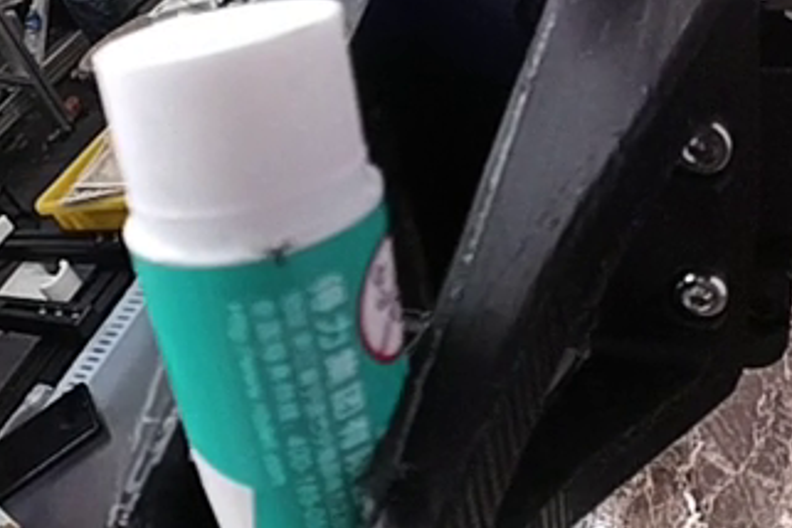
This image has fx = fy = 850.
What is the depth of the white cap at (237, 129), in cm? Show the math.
Actual size: about 1.6 cm
Edge pixels: (117, 155), (356, 105)
Apparent size = sqrt((356 - 117)^2 + (155 - 105)^2) = 244 px
Depth = focal length * actual size / apparent size = 850 * 1.6 / 244 = 5.6 cm
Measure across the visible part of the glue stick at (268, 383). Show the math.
Actual size: about 1.8 cm
Edge pixels: (178, 399), (404, 359)
Apparent size = sqrt((404 - 178)^2 + (399 - 359)^2) = 230 px
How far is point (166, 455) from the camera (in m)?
0.07
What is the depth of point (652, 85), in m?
0.08
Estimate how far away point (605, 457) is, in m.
0.09
